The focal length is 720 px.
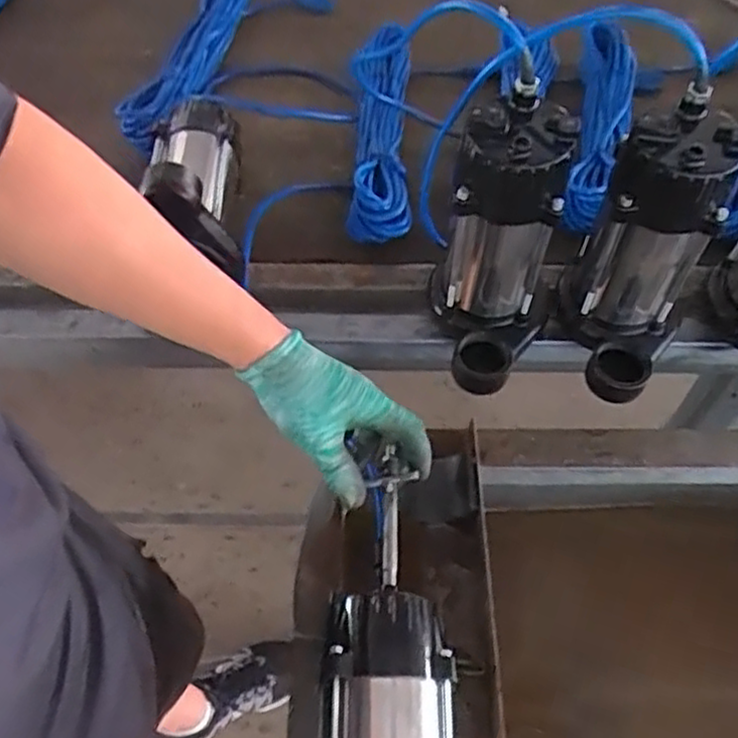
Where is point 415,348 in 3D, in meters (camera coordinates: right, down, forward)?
(0.049, -0.022, 0.756)

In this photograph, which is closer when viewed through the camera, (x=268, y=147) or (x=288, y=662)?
(x=268, y=147)

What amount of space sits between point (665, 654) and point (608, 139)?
614mm

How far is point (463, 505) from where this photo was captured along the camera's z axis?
64.1cm

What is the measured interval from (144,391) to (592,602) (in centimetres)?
124.7

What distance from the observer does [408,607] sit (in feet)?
1.680

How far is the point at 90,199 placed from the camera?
479 millimetres

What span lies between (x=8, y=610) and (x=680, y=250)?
575mm

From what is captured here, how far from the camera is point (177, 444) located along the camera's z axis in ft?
5.294

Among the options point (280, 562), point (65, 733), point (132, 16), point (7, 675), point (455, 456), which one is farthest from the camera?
point (280, 562)

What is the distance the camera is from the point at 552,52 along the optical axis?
1.030m

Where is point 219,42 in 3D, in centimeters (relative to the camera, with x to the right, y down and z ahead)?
(-21.2, -46.2, 102.7)

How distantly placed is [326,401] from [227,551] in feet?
3.391

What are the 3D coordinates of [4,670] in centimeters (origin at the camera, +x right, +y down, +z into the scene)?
(-15.1, 12.5, 30.1)

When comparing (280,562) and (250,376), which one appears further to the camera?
(280,562)

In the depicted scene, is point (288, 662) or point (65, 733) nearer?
point (65, 733)

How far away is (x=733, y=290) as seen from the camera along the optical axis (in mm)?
758

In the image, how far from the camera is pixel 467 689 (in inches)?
22.28

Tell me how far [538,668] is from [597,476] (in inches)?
8.02

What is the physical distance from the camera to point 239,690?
4.046 ft

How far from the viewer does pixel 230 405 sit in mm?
1624

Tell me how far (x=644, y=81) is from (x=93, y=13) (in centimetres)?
86.1

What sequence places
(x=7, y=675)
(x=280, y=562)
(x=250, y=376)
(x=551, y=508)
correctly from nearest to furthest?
(x=7, y=675) → (x=250, y=376) → (x=551, y=508) → (x=280, y=562)
